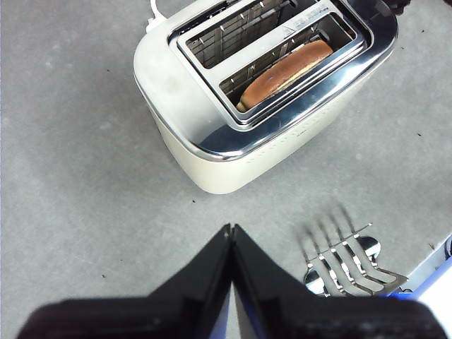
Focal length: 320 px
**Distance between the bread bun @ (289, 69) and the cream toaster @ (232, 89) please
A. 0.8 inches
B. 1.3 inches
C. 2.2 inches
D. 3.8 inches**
C

